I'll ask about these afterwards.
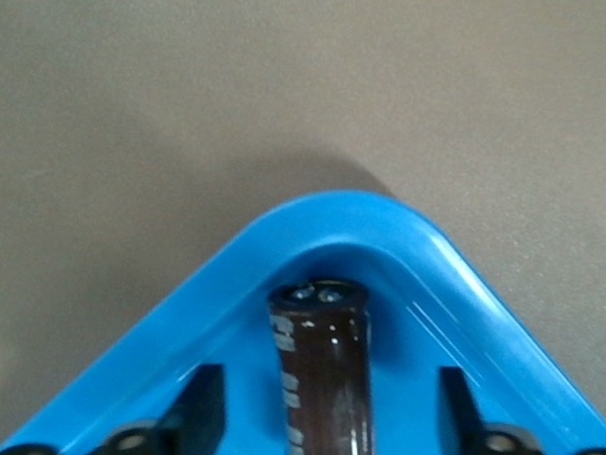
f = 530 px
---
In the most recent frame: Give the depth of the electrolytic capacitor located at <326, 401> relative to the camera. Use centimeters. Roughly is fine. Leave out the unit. 14
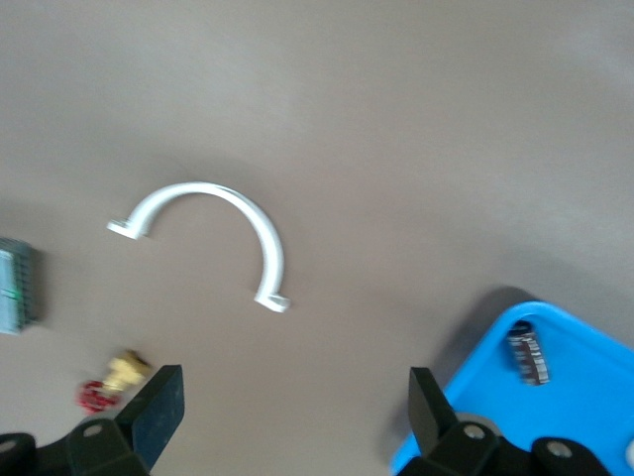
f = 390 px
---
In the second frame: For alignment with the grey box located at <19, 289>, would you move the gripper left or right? left
